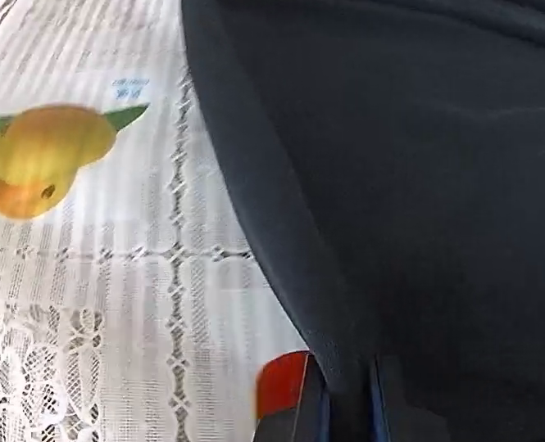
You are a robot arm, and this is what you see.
the spot at column 321, row 131 z-depth: 202 mm
the spot at column 176, row 151 range from camera: 198 mm
table pixel: column 44, row 295
black sweatshirt pixel: column 503, row 132
